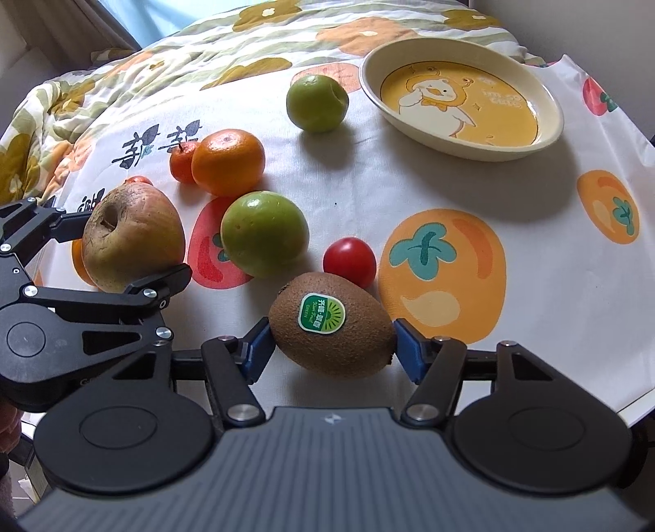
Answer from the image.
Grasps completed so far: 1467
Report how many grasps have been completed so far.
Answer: 1467 grasps
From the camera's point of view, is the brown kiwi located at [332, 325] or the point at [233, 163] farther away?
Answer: The point at [233, 163], by depth.
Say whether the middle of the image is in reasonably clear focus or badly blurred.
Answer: The middle of the image is in reasonably clear focus.
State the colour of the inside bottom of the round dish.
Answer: It is yellow-orange with a white cartoon character on it.
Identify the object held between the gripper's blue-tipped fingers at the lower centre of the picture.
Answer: It is a kiwi with a sticker on it.
